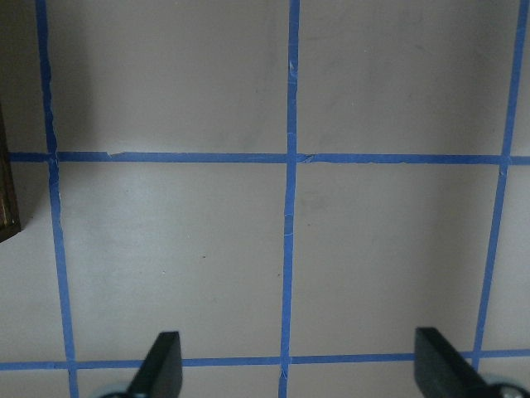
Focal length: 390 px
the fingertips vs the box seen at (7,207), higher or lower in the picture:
Lower.
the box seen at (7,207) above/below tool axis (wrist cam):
Up: 2.3 centimeters.
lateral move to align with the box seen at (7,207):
Left: 27.8 centimeters.
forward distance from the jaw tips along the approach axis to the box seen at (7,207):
23.5 centimeters.
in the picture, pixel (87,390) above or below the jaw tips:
Below.
